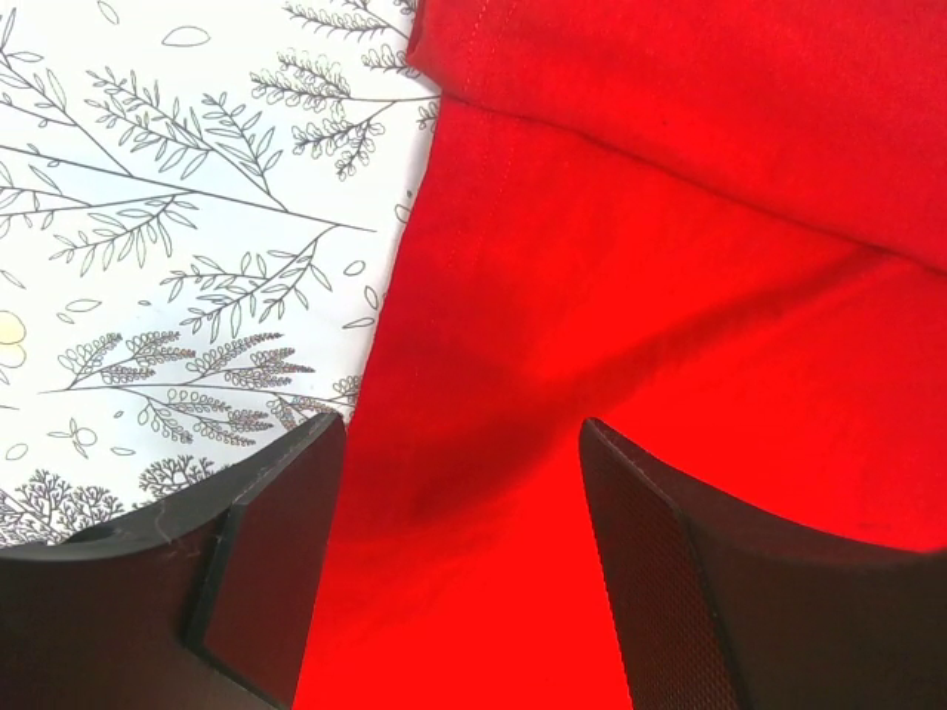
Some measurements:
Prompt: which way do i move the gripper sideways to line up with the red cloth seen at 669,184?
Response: right

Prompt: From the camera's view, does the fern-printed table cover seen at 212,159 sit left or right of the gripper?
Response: left

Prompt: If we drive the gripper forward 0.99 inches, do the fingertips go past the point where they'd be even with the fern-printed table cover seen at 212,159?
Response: No

